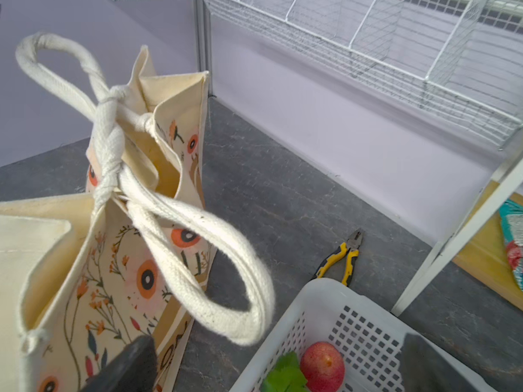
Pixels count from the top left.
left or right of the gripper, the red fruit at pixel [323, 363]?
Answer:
Pretty sure it's right.
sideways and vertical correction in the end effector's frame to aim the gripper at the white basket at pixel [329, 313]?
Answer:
Shift 0.069 m right and 0.212 m down.
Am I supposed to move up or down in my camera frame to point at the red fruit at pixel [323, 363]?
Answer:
I'd say down.
